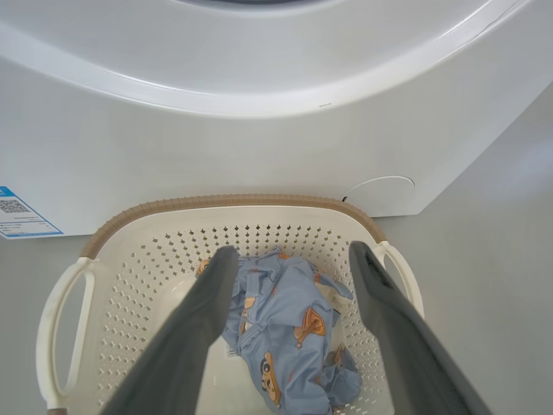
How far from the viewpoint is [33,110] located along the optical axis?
0.699 feet

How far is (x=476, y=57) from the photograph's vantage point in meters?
0.216

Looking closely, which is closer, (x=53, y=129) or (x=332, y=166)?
(x=53, y=129)

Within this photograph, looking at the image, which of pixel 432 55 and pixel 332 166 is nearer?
pixel 432 55

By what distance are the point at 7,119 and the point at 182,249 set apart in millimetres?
201

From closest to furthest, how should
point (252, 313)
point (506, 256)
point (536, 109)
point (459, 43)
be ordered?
point (459, 43)
point (252, 313)
point (506, 256)
point (536, 109)

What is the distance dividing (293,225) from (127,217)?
0.175 meters

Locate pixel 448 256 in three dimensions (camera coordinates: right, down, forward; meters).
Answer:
(0.285, 0.082, 0.449)

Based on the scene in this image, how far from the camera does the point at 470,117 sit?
28.0cm

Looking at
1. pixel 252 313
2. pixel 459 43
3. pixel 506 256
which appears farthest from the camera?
pixel 506 256

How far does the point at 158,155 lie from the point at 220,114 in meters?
0.076

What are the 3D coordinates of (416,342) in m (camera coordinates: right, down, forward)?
(0.032, 0.031, 0.063)

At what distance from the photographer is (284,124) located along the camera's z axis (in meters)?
0.258

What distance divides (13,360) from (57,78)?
1.166 ft

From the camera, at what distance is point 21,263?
1.317ft

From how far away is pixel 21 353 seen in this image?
0.358 meters

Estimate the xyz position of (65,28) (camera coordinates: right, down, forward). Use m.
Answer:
(-0.137, -0.117, 0.187)

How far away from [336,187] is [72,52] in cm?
28.8

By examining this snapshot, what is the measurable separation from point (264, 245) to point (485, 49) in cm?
30.7

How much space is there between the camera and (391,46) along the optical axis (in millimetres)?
219

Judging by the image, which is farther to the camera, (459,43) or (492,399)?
(492,399)

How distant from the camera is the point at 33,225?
1.093 feet

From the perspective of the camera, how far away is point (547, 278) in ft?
1.462
